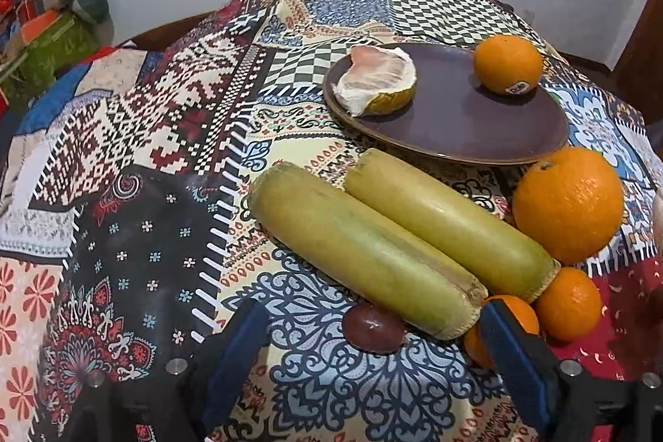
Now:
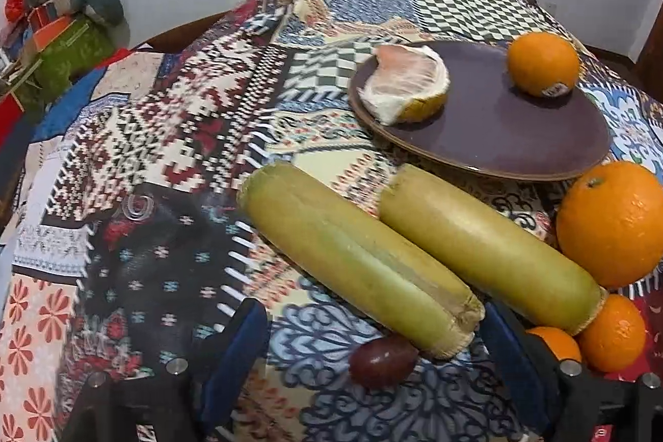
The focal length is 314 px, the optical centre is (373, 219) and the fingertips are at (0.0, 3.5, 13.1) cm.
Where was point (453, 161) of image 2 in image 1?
[418, 148]
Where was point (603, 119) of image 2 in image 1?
[564, 114]
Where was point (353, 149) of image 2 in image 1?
[325, 137]
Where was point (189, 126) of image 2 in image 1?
[176, 114]
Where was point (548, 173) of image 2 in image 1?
[506, 159]
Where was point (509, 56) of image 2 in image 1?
[476, 57]
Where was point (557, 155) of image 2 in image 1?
[517, 144]
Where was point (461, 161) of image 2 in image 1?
[425, 148]
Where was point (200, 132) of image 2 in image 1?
[185, 120]
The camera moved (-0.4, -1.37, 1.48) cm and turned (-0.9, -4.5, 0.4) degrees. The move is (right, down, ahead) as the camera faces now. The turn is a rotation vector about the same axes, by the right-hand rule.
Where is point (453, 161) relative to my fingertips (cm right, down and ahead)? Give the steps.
Match in image 1: (418, 148)
Lens distortion: small
Corrected for the turn = (418, 148) rotated by (0.9, 4.5, -0.4) degrees = (443, 141)
Shift in y = 141 - 161 = -20 px
Pixels from centre = 141 - 219 = -78 px
Depth = (focal length * move down - pixels from centre * move ahead) / shift = (314 * (-1.37) - (-78) * 1.48) / (-20) = (-430.18 - (-115.44)) / (-20) = -314.74 / (-20) = 15.7 cm
Right of the camera = (x - centre x) * depth / focal length = (453 - 373) * 15.7 / 314 = 4.0 cm
Down from the camera = (y - centre y) * depth / focal length = (161 - 219) * 15.7 / 314 = -2.9 cm
From the fingertips = (right, down, depth) - fingertips = (4.0, -2.9, 15.7) - (0.0, 3.5, 13.1) = (4.0, -6.4, 2.6) cm
Would the fingertips close on that exact spot? no
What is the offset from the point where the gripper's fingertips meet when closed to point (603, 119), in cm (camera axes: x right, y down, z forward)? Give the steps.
Match in image 1: (564, 114)
Lens distortion: too large to triangulate
Depth by eye: about 18.1 cm
Right of the camera: about 17.3 cm
Down from the camera: about -7.6 cm
From the fingertips = (right, down, depth) - fingertips = (17.3, -7.6, 18.1) - (0.0, 3.5, 13.1) = (17.3, -11.1, 5.0) cm
Would the fingertips close on that exact spot? no
